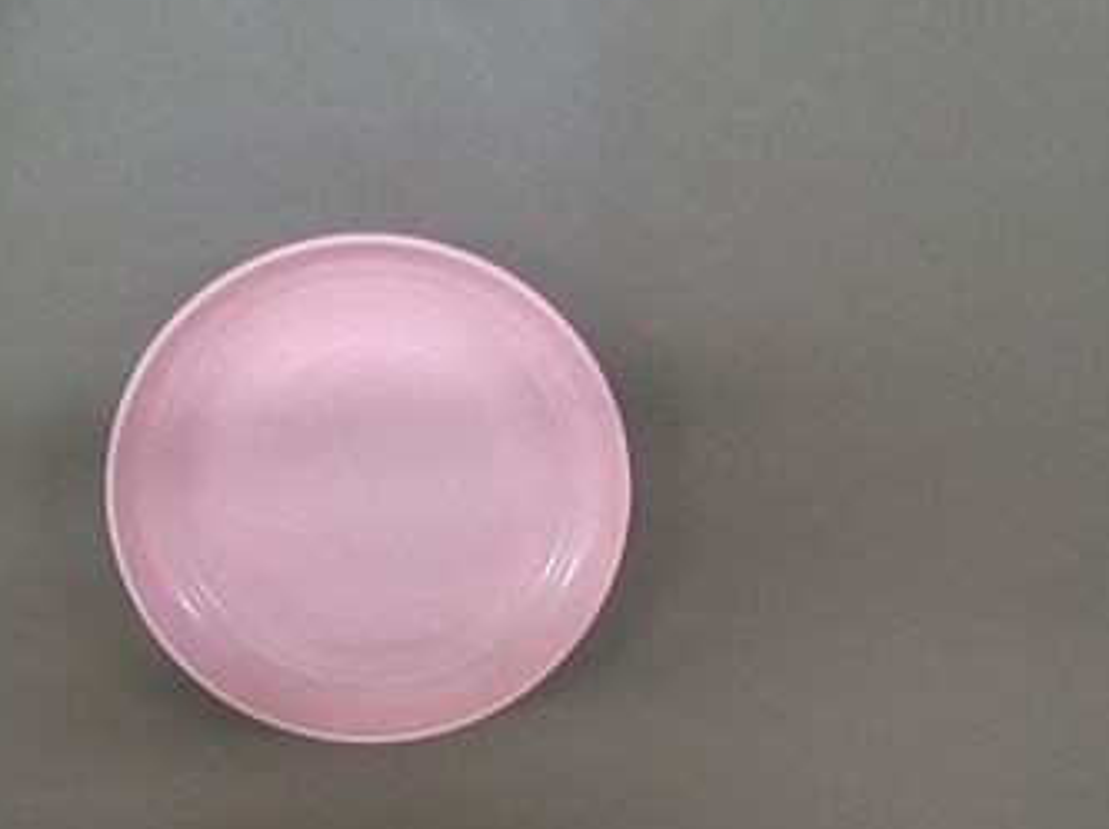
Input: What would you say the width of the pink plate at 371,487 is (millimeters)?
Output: 199 millimeters
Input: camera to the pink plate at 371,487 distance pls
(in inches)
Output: 20 inches
